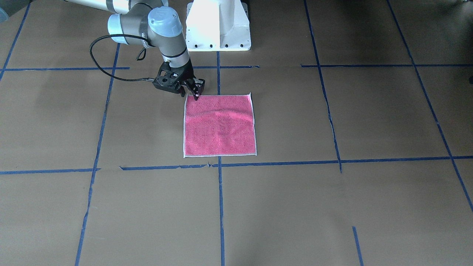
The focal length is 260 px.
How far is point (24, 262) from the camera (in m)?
0.70
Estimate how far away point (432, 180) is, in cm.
84.4
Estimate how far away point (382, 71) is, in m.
1.02
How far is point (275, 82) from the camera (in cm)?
97.7
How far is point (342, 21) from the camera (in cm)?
112.9
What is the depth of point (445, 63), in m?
1.06
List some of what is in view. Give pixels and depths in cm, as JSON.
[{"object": "pink and grey towel", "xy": [214, 125], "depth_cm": 88.7}]
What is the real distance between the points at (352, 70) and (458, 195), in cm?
55.6
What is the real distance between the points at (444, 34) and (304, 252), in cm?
113.5
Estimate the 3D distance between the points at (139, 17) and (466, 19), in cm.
141.2
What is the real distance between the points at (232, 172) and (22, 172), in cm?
65.7
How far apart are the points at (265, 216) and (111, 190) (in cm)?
47.9
